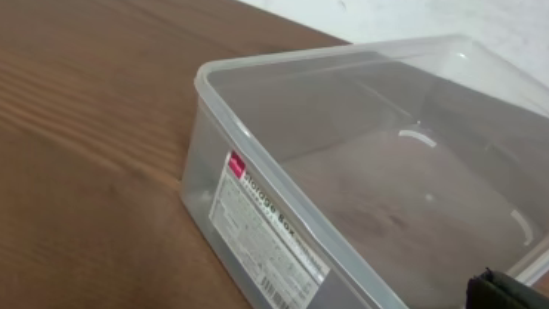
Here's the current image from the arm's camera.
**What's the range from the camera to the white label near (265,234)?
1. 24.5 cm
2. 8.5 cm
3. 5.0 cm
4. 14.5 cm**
1

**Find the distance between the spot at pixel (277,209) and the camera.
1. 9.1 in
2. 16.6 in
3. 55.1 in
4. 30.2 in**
1

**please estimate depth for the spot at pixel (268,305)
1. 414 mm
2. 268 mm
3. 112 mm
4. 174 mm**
2

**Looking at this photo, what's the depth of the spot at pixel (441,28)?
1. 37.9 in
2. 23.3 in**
2

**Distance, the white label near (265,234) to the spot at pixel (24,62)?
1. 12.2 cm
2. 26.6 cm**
2

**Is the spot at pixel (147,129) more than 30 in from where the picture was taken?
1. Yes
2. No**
2

